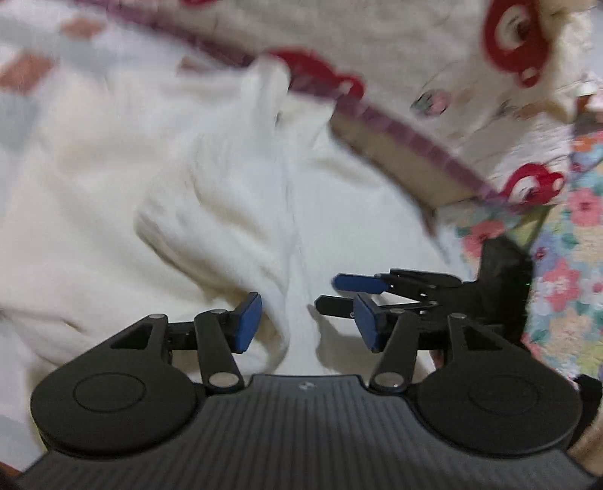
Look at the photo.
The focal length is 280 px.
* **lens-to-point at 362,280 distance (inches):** 10.7
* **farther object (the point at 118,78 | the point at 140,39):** point at 140,39
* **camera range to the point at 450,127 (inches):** 20.7
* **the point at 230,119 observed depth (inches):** 11.6
